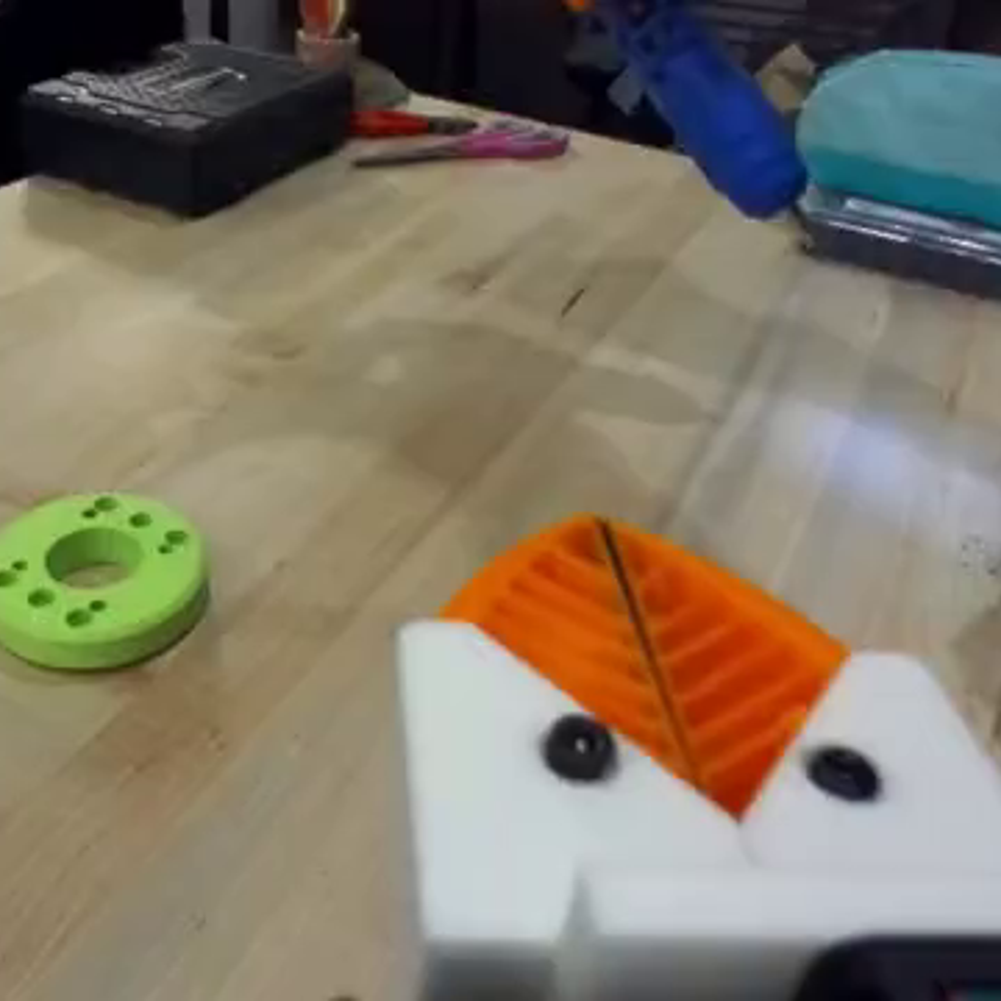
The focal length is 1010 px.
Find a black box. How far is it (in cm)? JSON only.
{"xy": [179, 134], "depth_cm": 70.0}
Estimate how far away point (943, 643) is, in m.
0.423
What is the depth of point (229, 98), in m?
0.760
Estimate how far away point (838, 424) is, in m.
0.559
